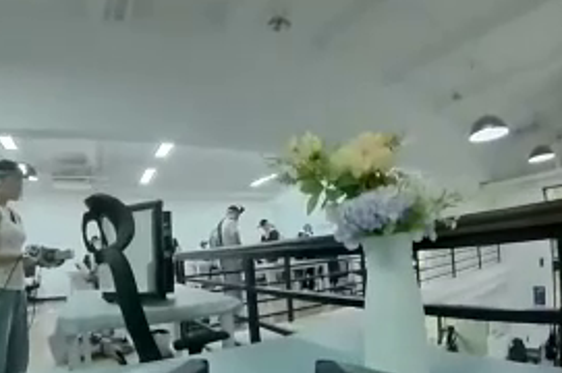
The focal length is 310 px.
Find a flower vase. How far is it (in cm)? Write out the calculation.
Location: (395, 309)
Edges: (363, 310), (421, 305)
Size in the image = sqrt((421 - 363)**2 + (310 - 305)**2) = 58 px
Physical size ~ 8.2 cm
Distance = focal length * physical size / size in the image = 310 * 8.2 / 58 = 43.8 cm
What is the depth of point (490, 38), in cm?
321.3
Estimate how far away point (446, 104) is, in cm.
454.5
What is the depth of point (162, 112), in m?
3.078
